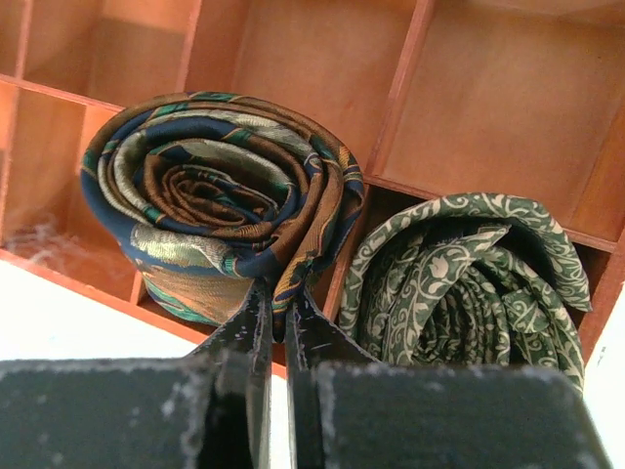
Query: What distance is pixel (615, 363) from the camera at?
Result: 0.191 m
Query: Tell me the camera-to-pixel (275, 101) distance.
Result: 0.203 m
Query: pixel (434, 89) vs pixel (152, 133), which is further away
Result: Pixel (434, 89)
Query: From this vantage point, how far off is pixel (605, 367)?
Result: 0.192 m
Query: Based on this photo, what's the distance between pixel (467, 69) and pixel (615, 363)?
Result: 0.143 m
